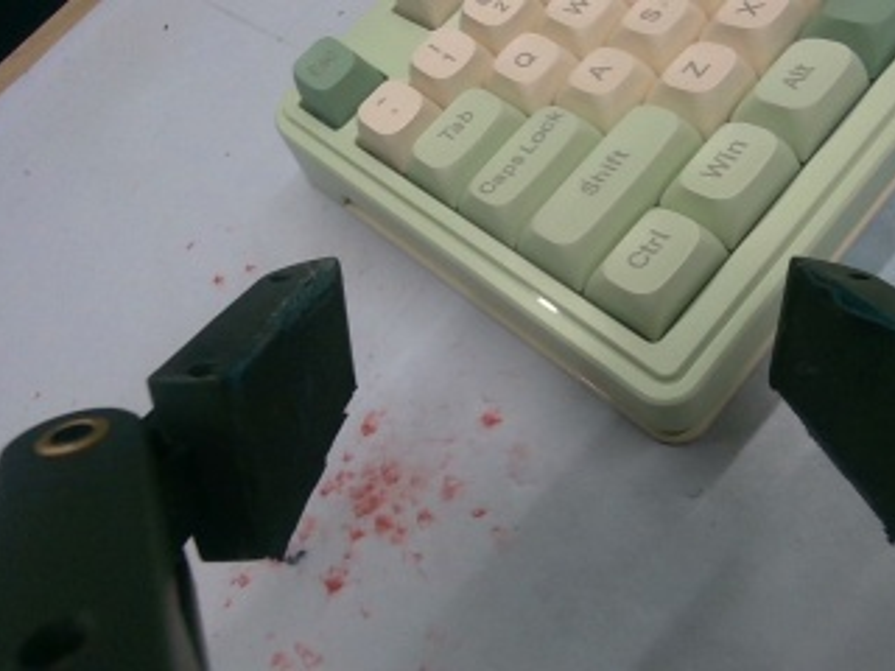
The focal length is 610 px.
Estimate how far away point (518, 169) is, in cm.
12.9
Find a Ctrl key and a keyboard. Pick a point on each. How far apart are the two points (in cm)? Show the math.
Ctrl key: pixel (669, 255), depth ≈ 11.0 cm
Keyboard: pixel (602, 152), depth ≈ 12.4 cm
Difference across the image ≈ 2.5 cm
Depth difference = 12.4 − 11.0 = 1.4 cm
Straight-line distance = √(difference across the image² + depth difference²) = √(2.5² + 1.4²) = 2.9 cm
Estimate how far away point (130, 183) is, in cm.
23.2
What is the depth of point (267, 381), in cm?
7.8
